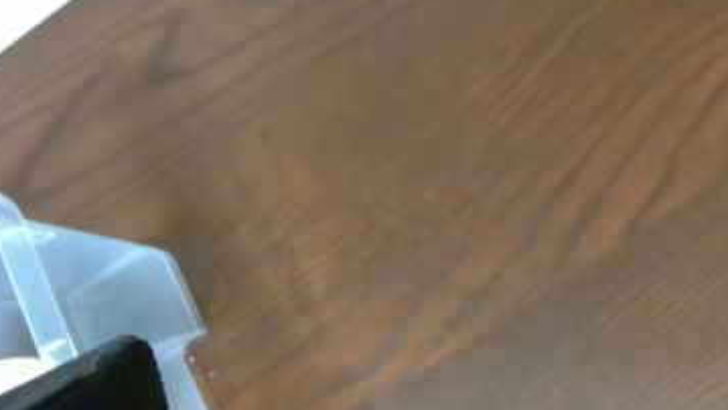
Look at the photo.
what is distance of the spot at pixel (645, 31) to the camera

35.3 cm

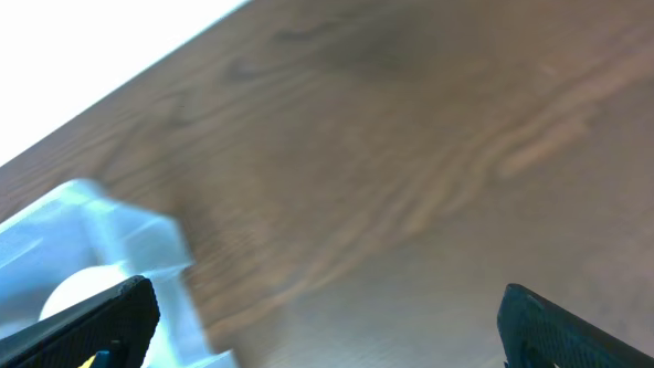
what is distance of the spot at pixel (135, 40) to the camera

41.3 cm

